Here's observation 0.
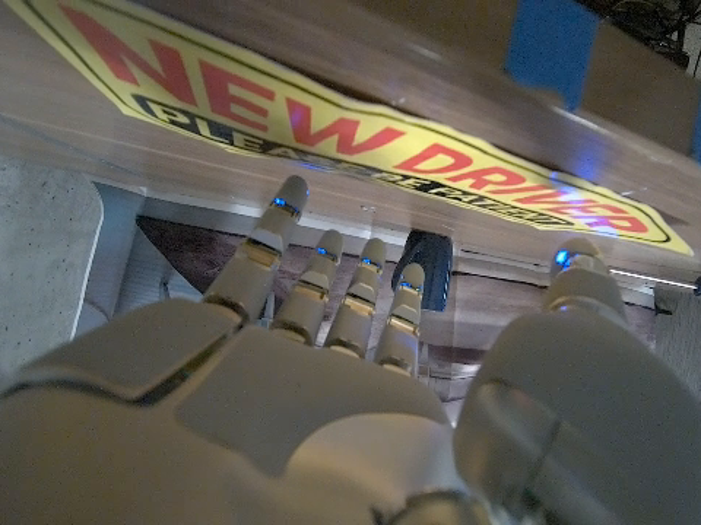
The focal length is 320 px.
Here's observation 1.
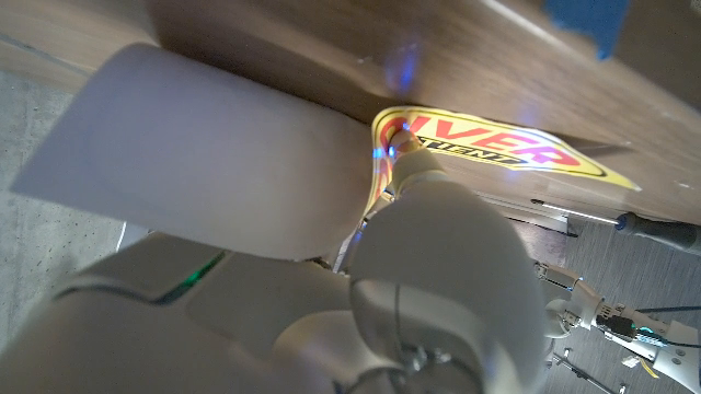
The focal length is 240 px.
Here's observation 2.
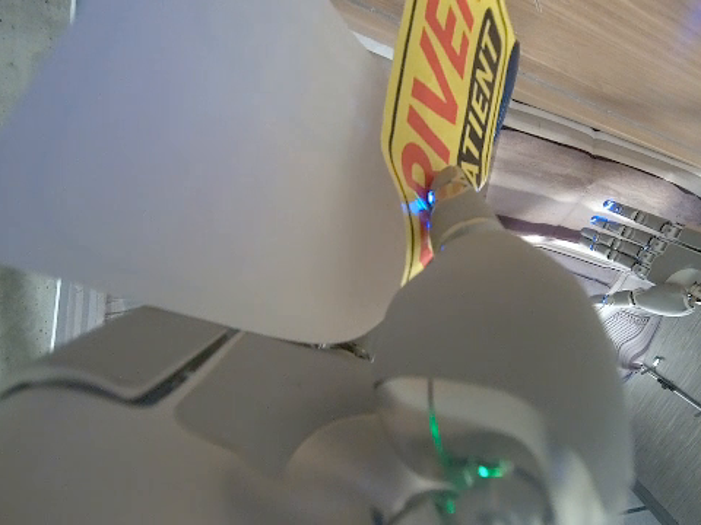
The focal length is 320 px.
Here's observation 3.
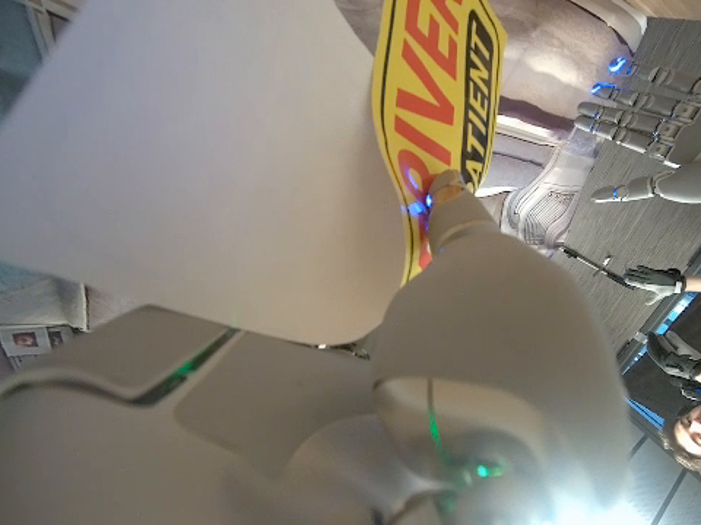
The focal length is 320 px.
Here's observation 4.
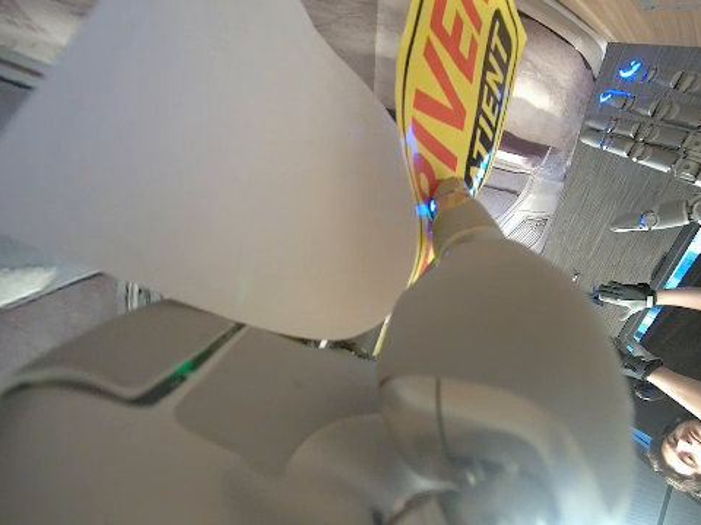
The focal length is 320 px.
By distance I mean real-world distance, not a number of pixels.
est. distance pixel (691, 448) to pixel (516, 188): 1.26 metres
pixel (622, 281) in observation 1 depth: 1.57 metres
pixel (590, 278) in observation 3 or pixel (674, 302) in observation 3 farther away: pixel (590, 278) in observation 3
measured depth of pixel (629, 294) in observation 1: 1.53 metres
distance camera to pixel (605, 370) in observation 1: 1.59 metres
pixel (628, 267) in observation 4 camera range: 1.59 metres
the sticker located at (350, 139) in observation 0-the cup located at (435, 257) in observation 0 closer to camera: the sticker
